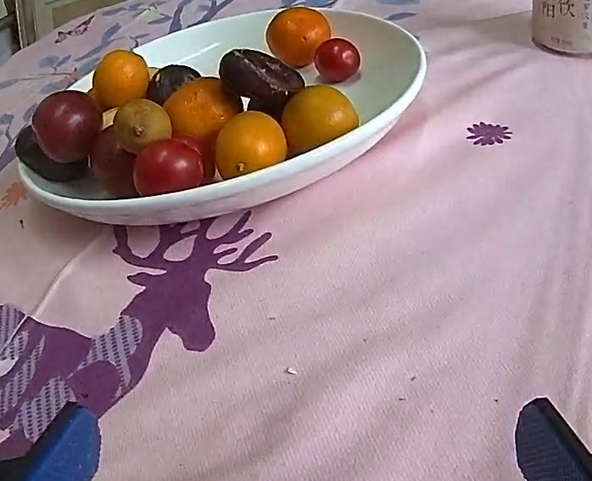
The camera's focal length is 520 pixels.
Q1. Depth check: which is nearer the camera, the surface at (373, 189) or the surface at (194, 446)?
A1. surface at (194, 446)

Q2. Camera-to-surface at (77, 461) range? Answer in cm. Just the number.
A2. 9.8

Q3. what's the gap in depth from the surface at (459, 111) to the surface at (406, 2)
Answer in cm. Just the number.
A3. 15.2

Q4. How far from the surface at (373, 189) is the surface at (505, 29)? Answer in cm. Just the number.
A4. 23.9

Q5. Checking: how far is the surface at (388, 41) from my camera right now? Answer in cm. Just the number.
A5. 32.5

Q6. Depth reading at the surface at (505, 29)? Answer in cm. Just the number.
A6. 38.1

